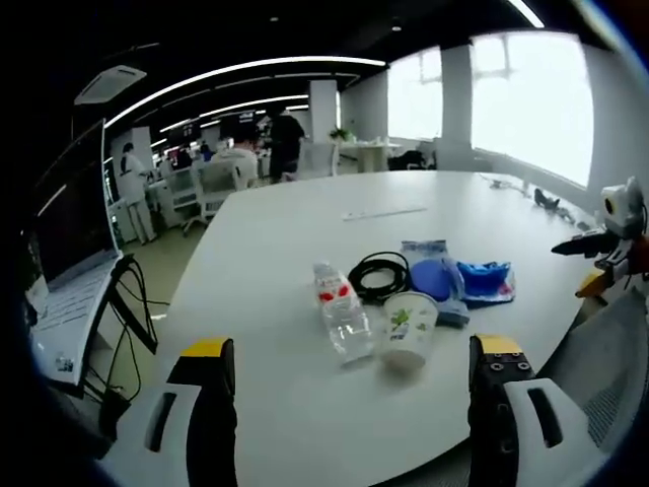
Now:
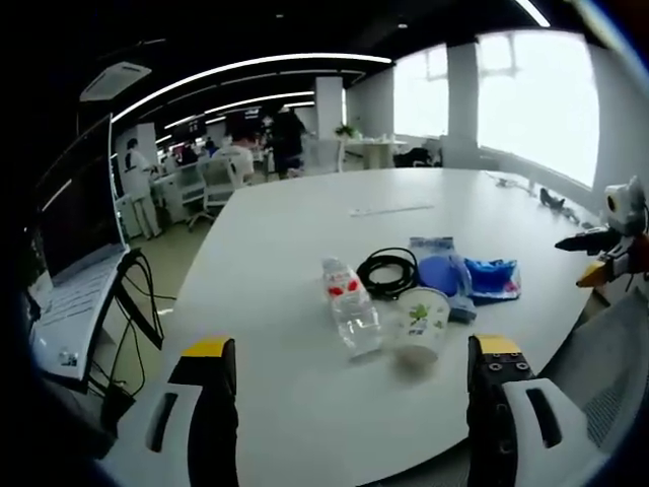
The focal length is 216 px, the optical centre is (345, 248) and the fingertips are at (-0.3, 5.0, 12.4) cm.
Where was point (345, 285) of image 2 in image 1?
[335, 290]
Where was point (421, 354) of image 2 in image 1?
[407, 359]
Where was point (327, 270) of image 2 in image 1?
[318, 275]
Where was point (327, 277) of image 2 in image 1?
[318, 282]
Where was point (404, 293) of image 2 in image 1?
[390, 298]
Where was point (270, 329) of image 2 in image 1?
[263, 333]
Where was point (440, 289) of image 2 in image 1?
[429, 293]
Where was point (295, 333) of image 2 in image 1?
[287, 338]
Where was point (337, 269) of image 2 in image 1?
[328, 274]
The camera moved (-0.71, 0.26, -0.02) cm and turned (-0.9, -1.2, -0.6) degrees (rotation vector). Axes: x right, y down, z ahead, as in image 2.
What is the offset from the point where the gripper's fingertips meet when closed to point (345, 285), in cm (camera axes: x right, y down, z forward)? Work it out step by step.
Same point in image 1: (335, 290)
Lens distortion: small
Corrected for the turn = (335, 290) rotated by (0.9, 1.2, 0.6) degrees = (339, 286)
Parallax in x = 339 − 345 = -6 px, too small to triangulate
Depth by eye ≈ 28.9 cm
Right of the camera = (x − centre x) × depth / focal length = (345 − 345) × 28.9 / 216 = 0.0 cm
Down from the camera = (y − centre y) × depth / focal length = (285 − 248) × 28.9 / 216 = 5.0 cm
Offset = (right, down, depth) − fingertips = (0.0, 5.0, 28.9) − (-0.3, 5.0, 12.4) = (0.3, 0.0, 16.5) cm
If I closed now, would that point be between the fingertips? no
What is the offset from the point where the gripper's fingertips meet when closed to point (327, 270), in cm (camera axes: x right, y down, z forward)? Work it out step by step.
Same point in image 1: (318, 275)
Lens distortion: small
Corrected for the turn = (318, 275) rotated by (0.9, 1.2, 0.6) degrees = (322, 271)
Parallax in x = 322 − 327 = -5 px, too small to triangulate
Depth by eye ≈ 33.4 cm
Right of the camera = (x − centre x) × depth / focal length = (327 − 345) × 33.4 / 216 = -2.8 cm
Down from the camera = (y − centre y) × depth / focal length = (270 − 248) × 33.4 / 216 = 3.4 cm
Offset = (right, down, depth) − fingertips = (-2.8, 3.4, 33.4) − (-0.3, 5.0, 12.4) = (-2.5, -1.6, 21.0) cm
If I closed now, would that point be between the fingertips? no
